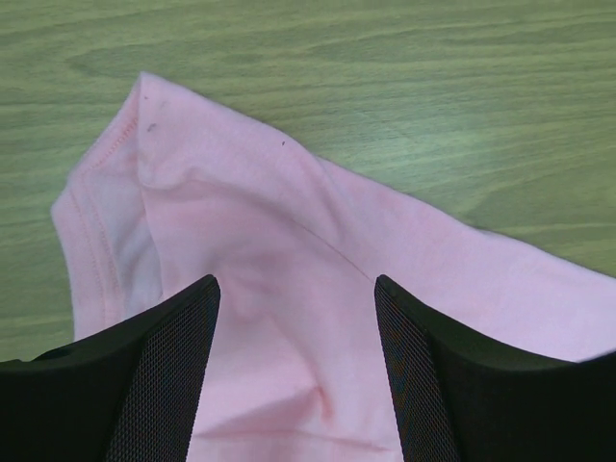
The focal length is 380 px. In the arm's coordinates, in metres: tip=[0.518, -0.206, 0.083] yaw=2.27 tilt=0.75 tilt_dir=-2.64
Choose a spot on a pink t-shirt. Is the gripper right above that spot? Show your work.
Pink t-shirt: at (189, 190)
Going straight down, the gripper lands at: (279, 255)
Error right in the picture ≈ -0.046 m
Error up in the picture ≈ 0.036 m
Picture right, in the arm's axes = (cos(yaw), sin(yaw)) = (cos(2.27), sin(2.27)) = (-0.644, 0.765)
Picture up, in the arm's axes = (-sin(yaw), cos(yaw)) = (-0.765, -0.644)
Move = error right × picture right + error up × picture up = -0.046 × (-0.644, 0.765) + 0.036 × (-0.765, -0.644) = (0.002, -0.058) m
Target = tip + move = (0.518, -0.206) + (0.002, -0.058) = (0.520, -0.264) m
Distance to move = √(0.002² + (-0.058)²) = 0.058 m
Lined up (within 0.02 m)? 0.058 ≥ 0.02, so no
